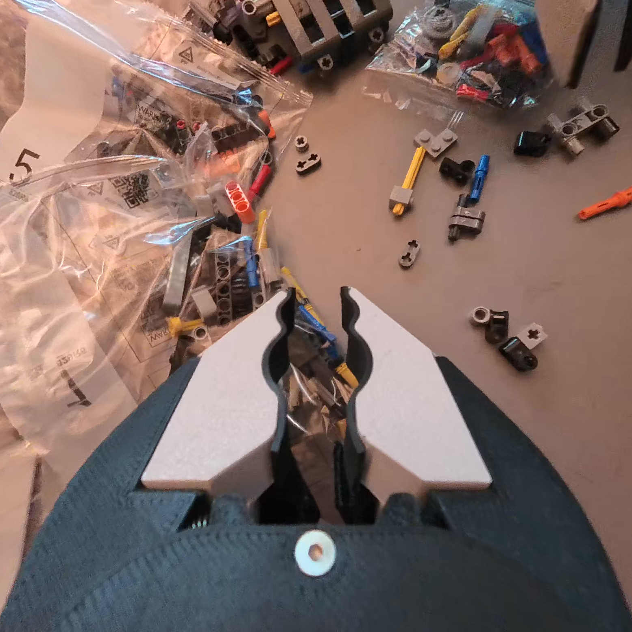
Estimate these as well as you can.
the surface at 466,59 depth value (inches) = 7.0
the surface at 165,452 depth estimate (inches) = 2.7
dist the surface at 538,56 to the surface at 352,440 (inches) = 8.5
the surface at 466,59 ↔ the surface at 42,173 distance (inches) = 9.1
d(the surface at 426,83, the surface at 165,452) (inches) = 8.4
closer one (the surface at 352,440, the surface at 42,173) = surface at 352,440
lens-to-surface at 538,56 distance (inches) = 6.7
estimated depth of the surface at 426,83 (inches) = 7.2
